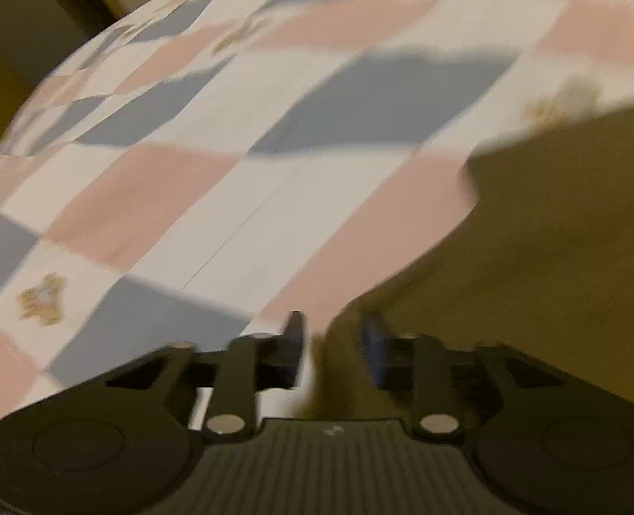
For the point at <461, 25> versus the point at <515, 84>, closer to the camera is the point at <515, 84>.
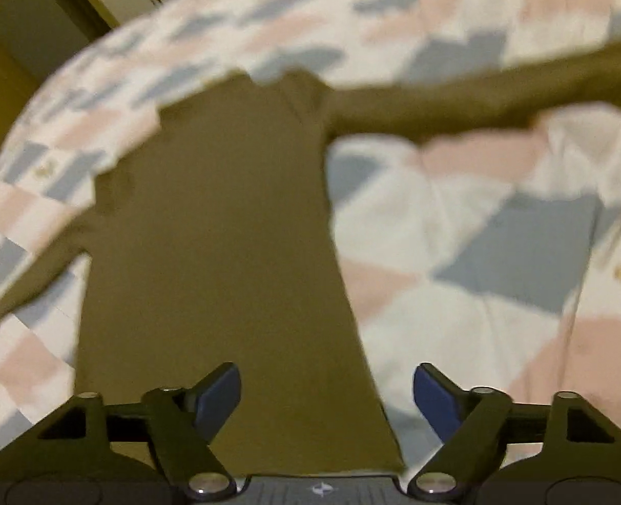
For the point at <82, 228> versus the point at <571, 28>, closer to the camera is the point at <571, 28>.
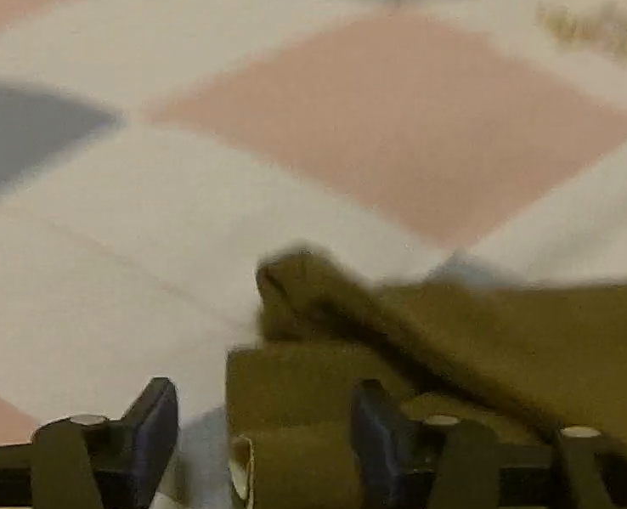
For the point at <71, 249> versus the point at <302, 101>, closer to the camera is the point at <71, 249>.
